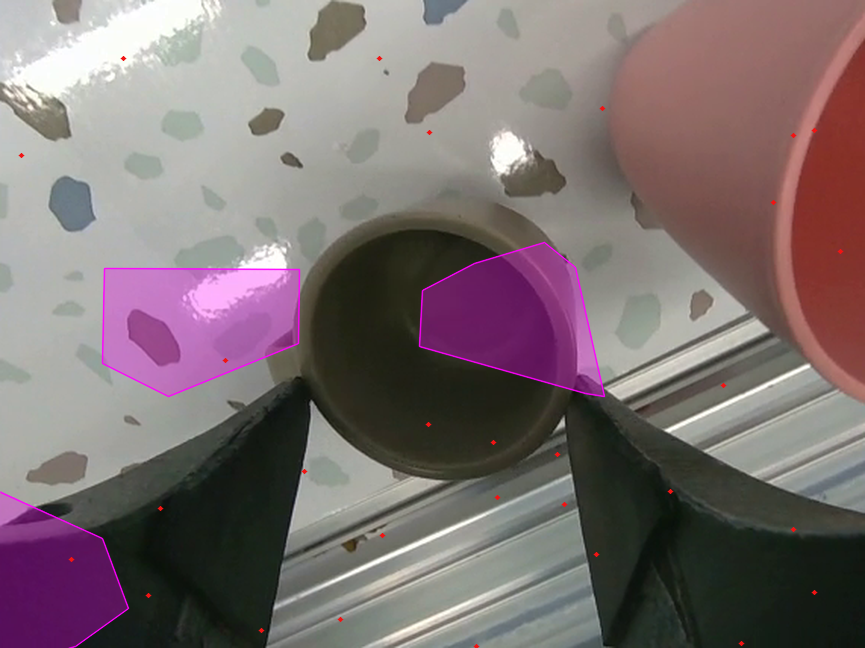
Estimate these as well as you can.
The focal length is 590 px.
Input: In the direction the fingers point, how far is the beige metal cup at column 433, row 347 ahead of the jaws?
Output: About 3.3 centimetres.
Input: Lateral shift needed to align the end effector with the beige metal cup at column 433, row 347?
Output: Just about 0.4 centimetres to the left.
